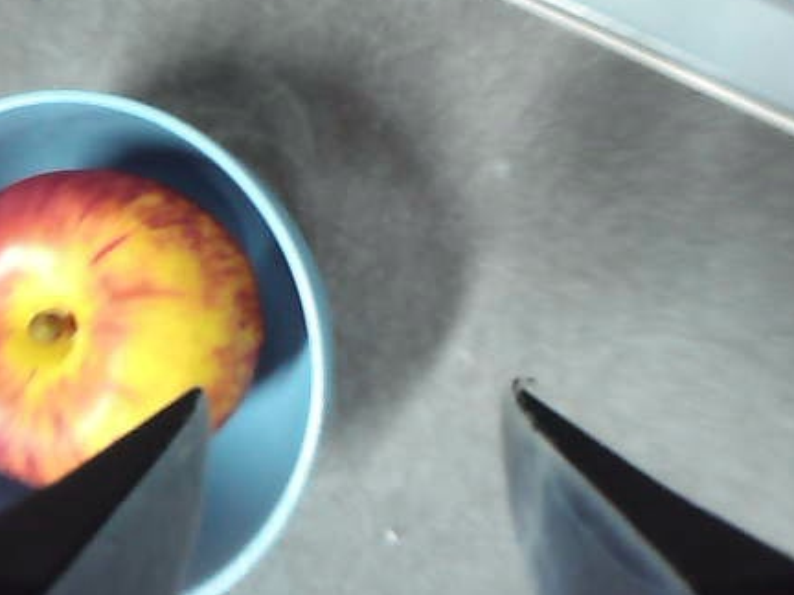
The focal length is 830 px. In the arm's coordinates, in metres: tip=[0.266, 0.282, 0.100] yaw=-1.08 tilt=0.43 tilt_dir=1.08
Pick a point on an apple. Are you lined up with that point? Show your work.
Apple: at (89, 322)
Spot straight below the gripper: (442, 339)
Gap right in the picture: about -0.066 m
Gap up in the picture: about 0.009 m
Picture right, in the arm's axes = (cos(yaw), sin(yaw)) = (cos(-1.08), sin(-1.08)) = (0.471, -0.882)
Picture up, in the arm's axes = (-sin(yaw), cos(yaw)) = (0.882, 0.471)
Move = gap right * picture right + gap up * picture up = -0.066 * (0.471, -0.882) + 0.009 * (0.882, 0.471) = (-0.023, 0.062) m
Goal = tip + move = (0.266, 0.282) + (-0.023, 0.062) = (0.243, 0.344) m
Length of the move = sqrt((-0.023)^2 + 0.062^2) = 0.066 m
Lined up (within 0.02 m)? 0.066 >= 0.02, so no
